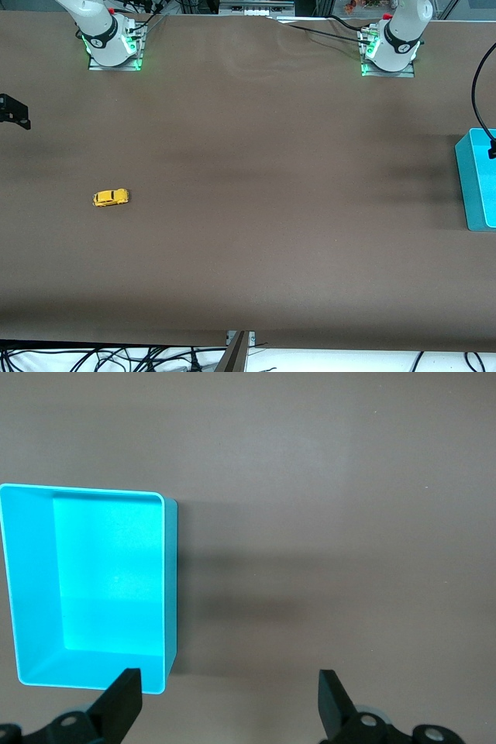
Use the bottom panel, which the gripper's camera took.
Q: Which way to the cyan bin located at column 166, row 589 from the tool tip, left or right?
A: The answer is left.
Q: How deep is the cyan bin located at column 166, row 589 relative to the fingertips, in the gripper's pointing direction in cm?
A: Approximately 30 cm.
